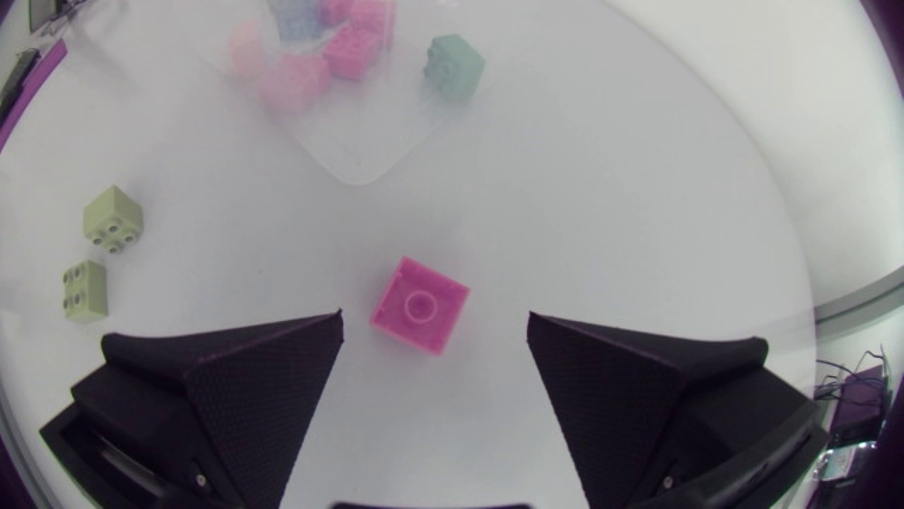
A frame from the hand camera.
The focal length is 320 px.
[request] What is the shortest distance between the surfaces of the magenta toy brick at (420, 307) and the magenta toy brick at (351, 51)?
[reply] 12.3cm
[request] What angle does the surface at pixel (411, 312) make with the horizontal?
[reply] 7°
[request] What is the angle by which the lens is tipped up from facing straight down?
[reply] 21°
